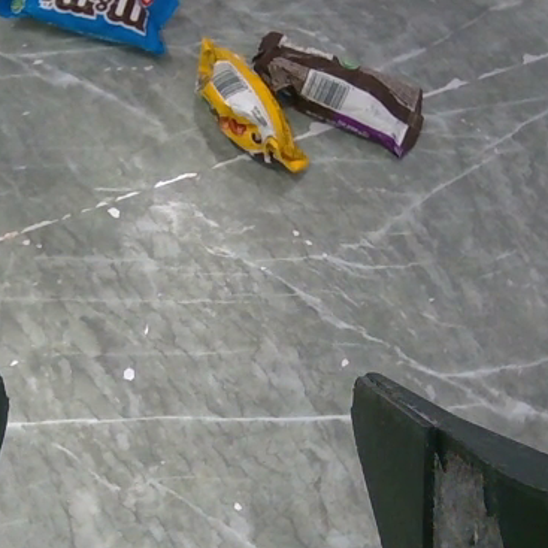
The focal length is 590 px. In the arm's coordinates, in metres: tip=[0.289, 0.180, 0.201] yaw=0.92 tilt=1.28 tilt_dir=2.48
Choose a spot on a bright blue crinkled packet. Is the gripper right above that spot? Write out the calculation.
Bright blue crinkled packet: pixel (115, 9)
Spot straight below the gripper: (177, 477)
Error right in the image ≈ -0.053 m
Error up in the image ≈ 0.327 m
Image right, in the arm's axes = (cos(yaw), sin(yaw)) = (cos(0.92), sin(0.92)) = (0.606, 0.796)
Image up, in the arm's axes = (-sin(yaw), cos(yaw)) = (-0.796, 0.606)
Move = error right × image right + error up × image up = -0.053 × (0.606, 0.796) + 0.327 × (-0.796, 0.606) = (-0.292, 0.156) m
Goal = tip + move = (0.289, 0.180) + (-0.292, 0.156) = (-0.003, 0.336) m
Length of the move = √((-0.292)² + 0.156²) = 0.331 m
Lined up (within 0.02 m)? 0.331 ≥ 0.02, so no
